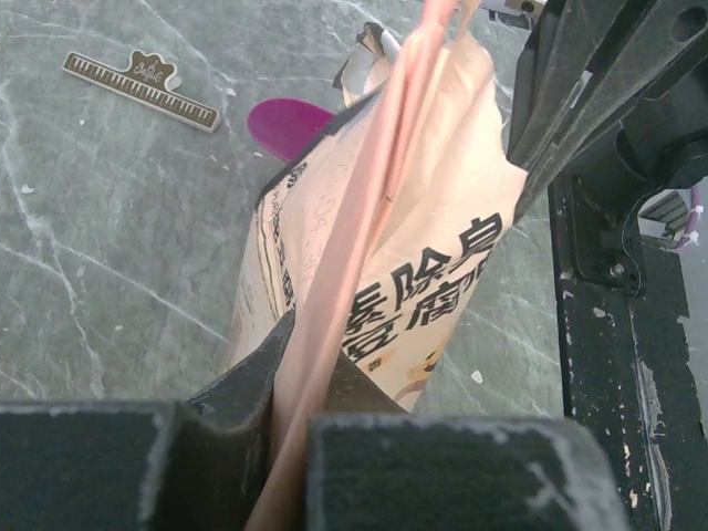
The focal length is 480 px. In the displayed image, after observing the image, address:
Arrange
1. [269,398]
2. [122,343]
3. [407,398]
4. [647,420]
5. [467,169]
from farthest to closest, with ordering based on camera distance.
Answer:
[647,420] > [122,343] > [407,398] > [467,169] > [269,398]

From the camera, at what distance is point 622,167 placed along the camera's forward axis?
424 millimetres

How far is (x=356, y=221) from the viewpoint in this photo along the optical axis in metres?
0.10

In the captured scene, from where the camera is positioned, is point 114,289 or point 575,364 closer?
point 114,289

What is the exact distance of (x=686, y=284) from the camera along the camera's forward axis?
460 mm

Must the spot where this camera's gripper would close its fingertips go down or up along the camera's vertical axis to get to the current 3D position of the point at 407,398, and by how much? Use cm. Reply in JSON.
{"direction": "down", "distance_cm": 3.6}

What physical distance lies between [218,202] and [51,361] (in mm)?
171

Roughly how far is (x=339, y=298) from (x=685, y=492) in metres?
0.41

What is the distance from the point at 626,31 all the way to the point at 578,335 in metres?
0.31

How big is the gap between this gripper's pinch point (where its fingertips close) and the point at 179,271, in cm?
24.7

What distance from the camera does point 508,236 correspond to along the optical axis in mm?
444

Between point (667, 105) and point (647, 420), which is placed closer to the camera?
point (667, 105)

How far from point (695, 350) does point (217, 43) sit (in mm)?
527

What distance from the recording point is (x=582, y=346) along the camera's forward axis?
0.41 m

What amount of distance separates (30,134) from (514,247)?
0.43 meters

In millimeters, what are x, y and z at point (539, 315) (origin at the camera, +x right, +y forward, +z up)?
(158, 416, -43)

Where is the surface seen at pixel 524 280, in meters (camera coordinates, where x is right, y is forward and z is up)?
(0.149, 0.427, -0.013)

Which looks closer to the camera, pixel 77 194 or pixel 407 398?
pixel 407 398

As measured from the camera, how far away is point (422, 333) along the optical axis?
17.8 centimetres

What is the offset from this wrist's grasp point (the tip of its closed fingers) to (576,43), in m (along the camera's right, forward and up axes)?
(0.088, 0.014, 0.092)

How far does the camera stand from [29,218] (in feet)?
1.16

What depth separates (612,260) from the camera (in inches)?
17.53

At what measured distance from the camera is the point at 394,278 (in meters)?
0.15

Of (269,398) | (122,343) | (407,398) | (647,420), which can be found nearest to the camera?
(269,398)

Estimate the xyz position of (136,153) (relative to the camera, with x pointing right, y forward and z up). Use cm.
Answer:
(-18.6, 39.8, 9.6)

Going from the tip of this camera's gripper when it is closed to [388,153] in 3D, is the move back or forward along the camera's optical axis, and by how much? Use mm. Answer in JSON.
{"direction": "back", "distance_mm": 40}

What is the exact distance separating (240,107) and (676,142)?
35.6 centimetres
